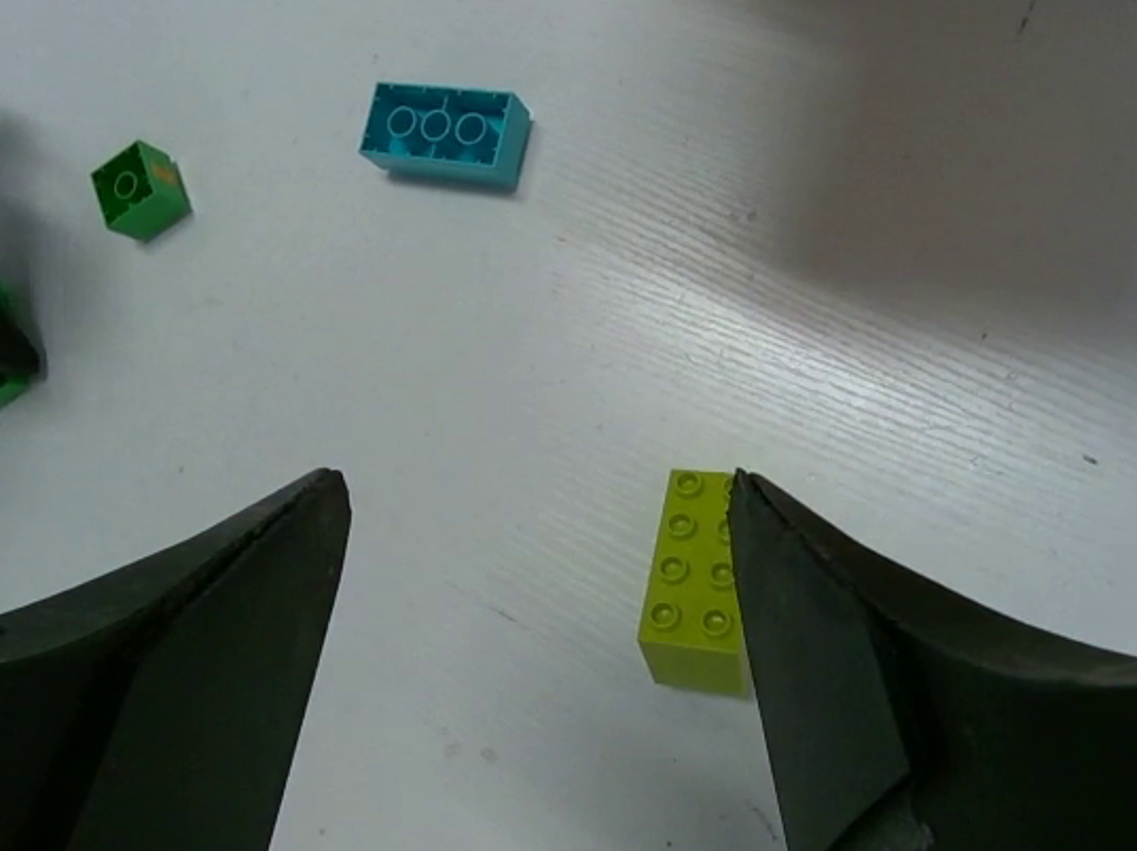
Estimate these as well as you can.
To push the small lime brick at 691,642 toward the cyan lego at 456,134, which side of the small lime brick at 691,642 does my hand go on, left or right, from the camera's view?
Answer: right
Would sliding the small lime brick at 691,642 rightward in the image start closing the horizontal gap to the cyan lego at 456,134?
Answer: no
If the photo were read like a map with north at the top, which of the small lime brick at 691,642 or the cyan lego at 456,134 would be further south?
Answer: the small lime brick
